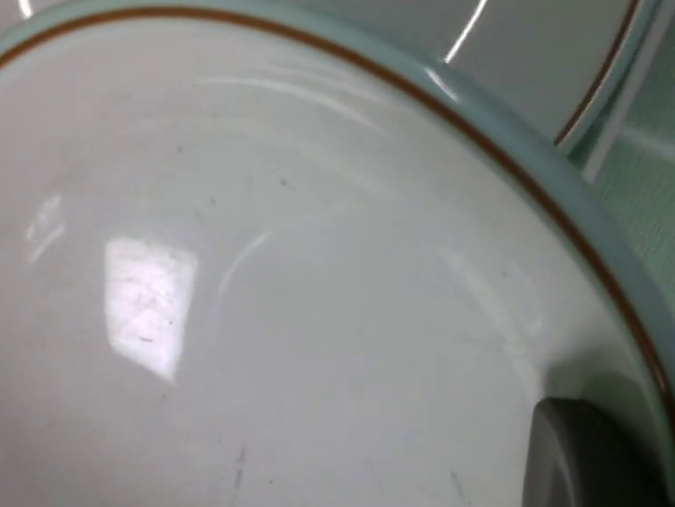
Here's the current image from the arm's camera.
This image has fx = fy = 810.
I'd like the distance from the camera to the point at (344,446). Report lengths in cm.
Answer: I'd say 12.6 cm.
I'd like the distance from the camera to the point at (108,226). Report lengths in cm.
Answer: I'd say 12.4 cm.
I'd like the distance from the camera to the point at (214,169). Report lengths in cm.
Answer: I'd say 11.4 cm.
